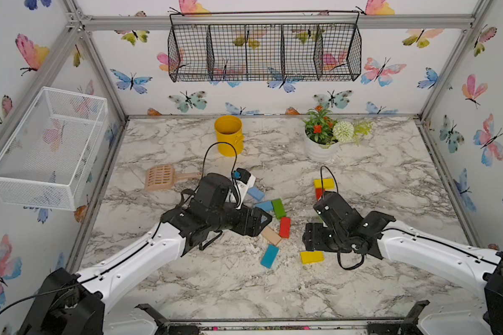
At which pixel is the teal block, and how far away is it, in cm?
(269, 256), 89.0 cm
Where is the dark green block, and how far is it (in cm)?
(279, 212), 97.6 cm
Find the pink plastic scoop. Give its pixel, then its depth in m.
(159, 177), 1.037 m
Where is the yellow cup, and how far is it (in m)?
(230, 132), 1.057 m
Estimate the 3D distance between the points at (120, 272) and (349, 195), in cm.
73.7
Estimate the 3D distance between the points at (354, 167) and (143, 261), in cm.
78.1
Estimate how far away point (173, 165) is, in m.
1.092
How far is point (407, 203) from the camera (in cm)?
99.7
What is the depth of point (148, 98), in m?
1.209
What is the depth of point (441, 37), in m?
1.012
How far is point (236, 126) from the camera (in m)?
1.076
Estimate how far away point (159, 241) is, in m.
0.544
